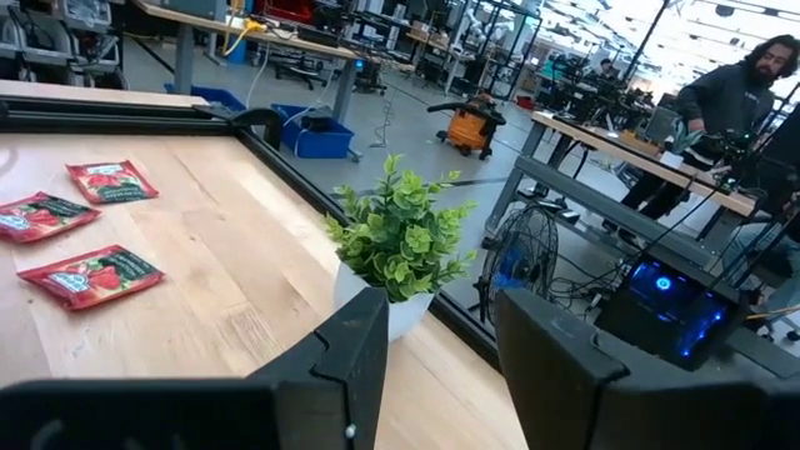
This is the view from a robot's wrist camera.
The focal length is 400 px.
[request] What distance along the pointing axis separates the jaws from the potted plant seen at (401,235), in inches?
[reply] About 7.0 in, forward only.
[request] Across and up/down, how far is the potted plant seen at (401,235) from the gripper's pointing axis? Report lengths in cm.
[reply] It's 1.2 cm to the left and 5.5 cm down in the gripper's frame.
